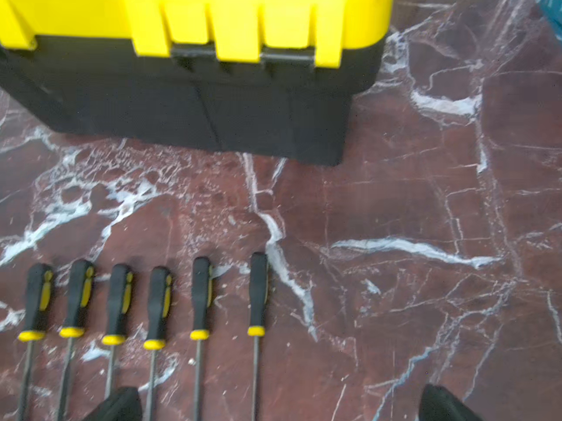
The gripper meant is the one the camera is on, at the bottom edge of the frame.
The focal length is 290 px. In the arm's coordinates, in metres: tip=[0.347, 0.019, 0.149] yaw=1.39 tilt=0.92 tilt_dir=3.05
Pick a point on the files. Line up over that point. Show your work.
Files: at (159, 301)
Where the gripper would land: (300, 393)
Offset right in the image: about -0.112 m
Offset up in the image: about 0.061 m
Image right, in the arm's axes = (cos(yaw), sin(yaw)) = (cos(1.39), sin(1.39)) = (0.180, 0.984)
Image up, in the arm's axes = (-sin(yaw), cos(yaw)) = (-0.984, 0.180)
Move = offset right * image right + offset up * image up = -0.112 * (0.180, 0.984) + 0.061 * (-0.984, 0.180) = (-0.080, -0.099) m
Target = tip + move = (0.347, 0.019) + (-0.080, -0.099) = (0.267, -0.080) m
Distance to move = sqrt((-0.080)^2 + (-0.099)^2) = 0.127 m
Already lined up (within 0.02 m)? 0.127 >= 0.02, so no
